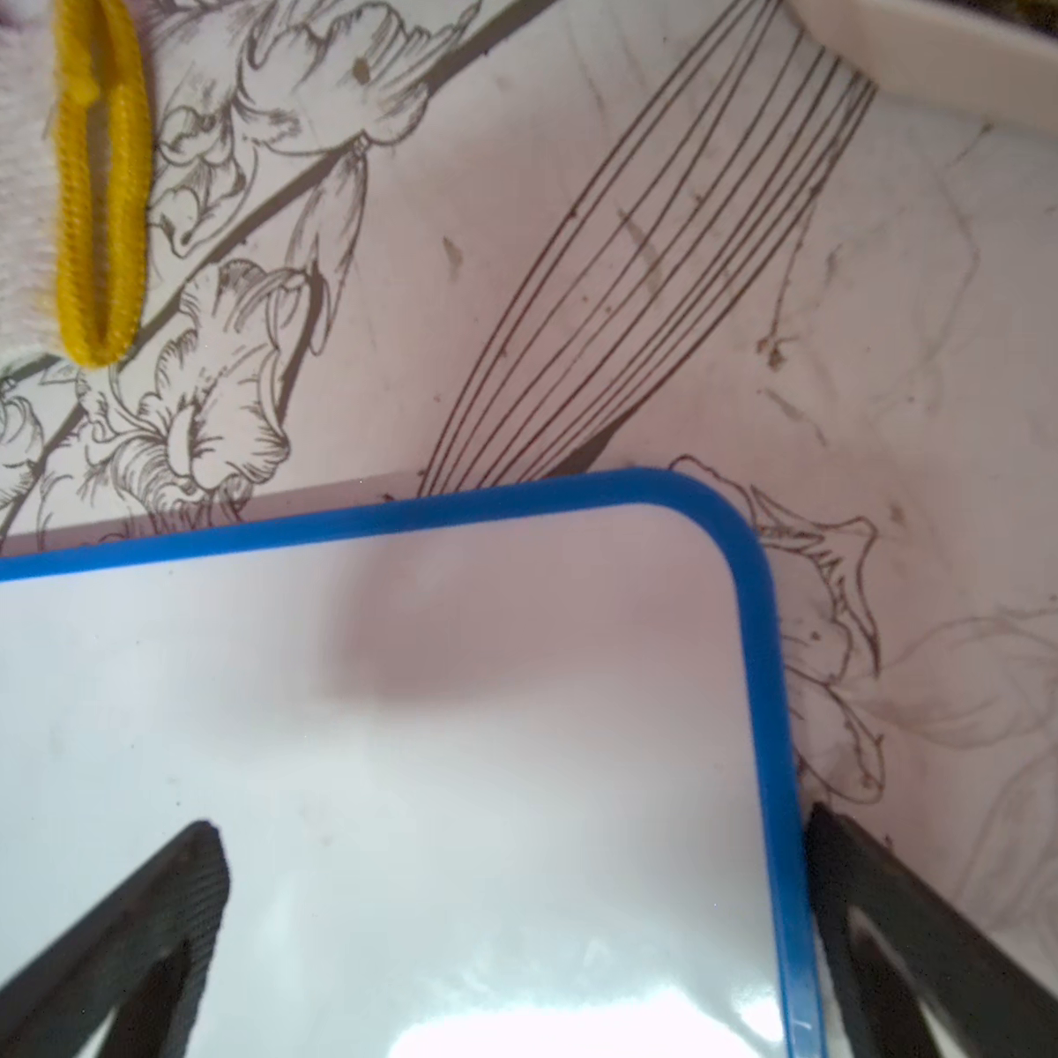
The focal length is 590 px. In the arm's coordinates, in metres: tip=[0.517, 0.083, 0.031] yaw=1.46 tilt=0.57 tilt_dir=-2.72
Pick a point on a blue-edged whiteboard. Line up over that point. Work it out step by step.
Blue-edged whiteboard: at (461, 707)
Where the gripper would land: (545, 812)
Error right in the image: about -0.017 m
Error up in the image: about 0.016 m
Image right, in the arm's axes = (cos(yaw), sin(yaw)) = (cos(1.46), sin(1.46)) = (0.111, 0.994)
Image up, in the arm's axes = (-sin(yaw), cos(yaw)) = (-0.994, 0.111)
Move = error right * image right + error up * image up = -0.017 * (0.111, 0.994) + 0.016 * (-0.994, 0.111) = (-0.018, -0.015) m
New position = tip + move = (0.517, 0.083) + (-0.018, -0.015) = (0.499, 0.068) m
Length of the move = sqrt((-0.018)^2 + (-0.015)^2) = 0.023 m
Already lined up (within 0.02 m)? 0.023 >= 0.02, so no
